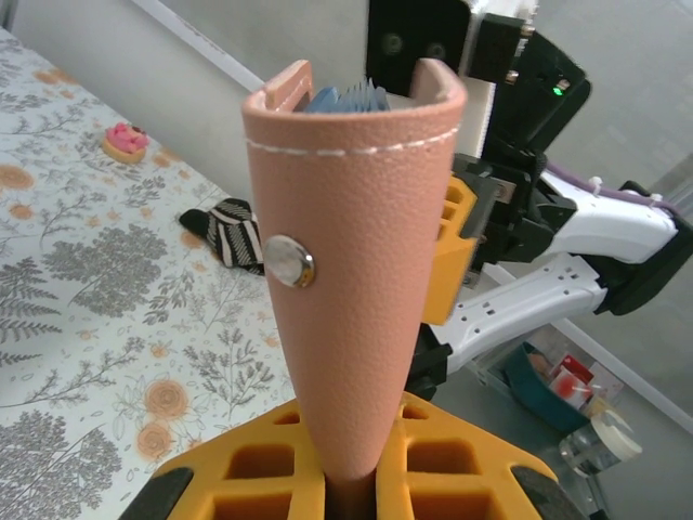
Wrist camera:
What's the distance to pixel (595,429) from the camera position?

~72.4 centimeters

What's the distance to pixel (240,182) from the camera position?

~79.9 centimeters

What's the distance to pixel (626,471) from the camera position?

~92.9 centimeters

